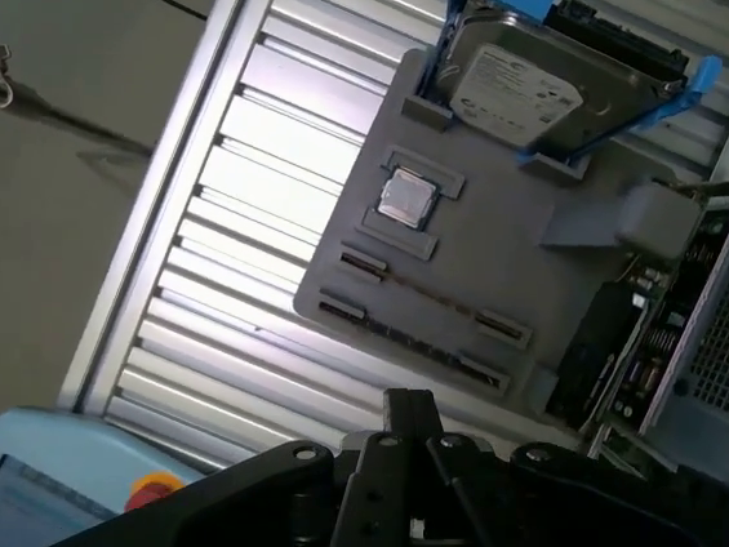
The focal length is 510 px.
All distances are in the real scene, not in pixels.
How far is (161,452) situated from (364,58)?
312 millimetres

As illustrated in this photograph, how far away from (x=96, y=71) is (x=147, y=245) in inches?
38.84

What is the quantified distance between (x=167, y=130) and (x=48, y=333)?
3.401 feet

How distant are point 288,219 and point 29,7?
3.839ft

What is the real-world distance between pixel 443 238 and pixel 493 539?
296 millimetres

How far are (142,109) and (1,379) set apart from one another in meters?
0.716

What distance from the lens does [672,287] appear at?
0.350 m

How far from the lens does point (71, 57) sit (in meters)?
1.138

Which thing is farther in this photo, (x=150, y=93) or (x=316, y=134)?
(x=150, y=93)

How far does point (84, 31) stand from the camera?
44.71 inches

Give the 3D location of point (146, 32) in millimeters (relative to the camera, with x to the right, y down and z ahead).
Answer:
(-489, -540, 1134)

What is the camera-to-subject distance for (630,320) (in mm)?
292

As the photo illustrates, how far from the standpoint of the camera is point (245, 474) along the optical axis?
0.101 metres

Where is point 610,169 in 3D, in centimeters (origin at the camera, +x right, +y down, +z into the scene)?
(17.7, -7.5, 36.1)

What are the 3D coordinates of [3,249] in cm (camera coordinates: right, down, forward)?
(-82.7, -5.5, 116.9)

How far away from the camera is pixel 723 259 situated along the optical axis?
1.022 ft

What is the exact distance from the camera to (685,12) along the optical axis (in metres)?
0.361

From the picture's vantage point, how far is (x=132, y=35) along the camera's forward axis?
1135mm

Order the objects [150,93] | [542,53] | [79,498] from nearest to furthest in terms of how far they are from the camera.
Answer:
[542,53]
[79,498]
[150,93]

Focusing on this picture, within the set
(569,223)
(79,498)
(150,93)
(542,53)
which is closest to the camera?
(542,53)

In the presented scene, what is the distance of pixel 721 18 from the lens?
36.1cm

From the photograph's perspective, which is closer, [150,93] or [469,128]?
[469,128]
